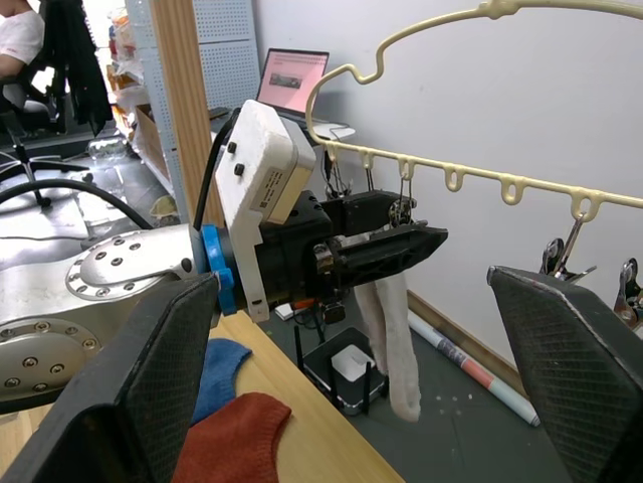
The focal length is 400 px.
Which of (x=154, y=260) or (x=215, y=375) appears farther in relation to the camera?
(x=215, y=375)

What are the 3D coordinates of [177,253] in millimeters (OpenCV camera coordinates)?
(-70, 7, 193)

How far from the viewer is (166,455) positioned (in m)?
0.069

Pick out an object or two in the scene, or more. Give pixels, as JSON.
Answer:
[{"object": "grey sock", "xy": [392, 343]}]

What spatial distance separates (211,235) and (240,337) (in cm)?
29.0

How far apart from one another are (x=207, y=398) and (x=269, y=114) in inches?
11.77

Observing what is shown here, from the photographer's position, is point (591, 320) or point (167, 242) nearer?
point (591, 320)

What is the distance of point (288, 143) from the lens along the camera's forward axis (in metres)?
0.157

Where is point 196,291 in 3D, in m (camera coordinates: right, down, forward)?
(-0.028, 0.012, 0.089)

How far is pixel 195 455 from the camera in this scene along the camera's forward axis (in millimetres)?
327

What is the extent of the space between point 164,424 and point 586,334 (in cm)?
7.7

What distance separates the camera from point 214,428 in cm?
34.6

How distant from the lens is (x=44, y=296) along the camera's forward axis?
0.576 ft

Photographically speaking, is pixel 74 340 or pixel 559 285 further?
pixel 74 340

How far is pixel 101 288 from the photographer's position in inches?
7.14

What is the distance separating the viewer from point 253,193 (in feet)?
0.556

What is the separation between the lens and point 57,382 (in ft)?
0.589

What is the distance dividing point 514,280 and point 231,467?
0.317 meters
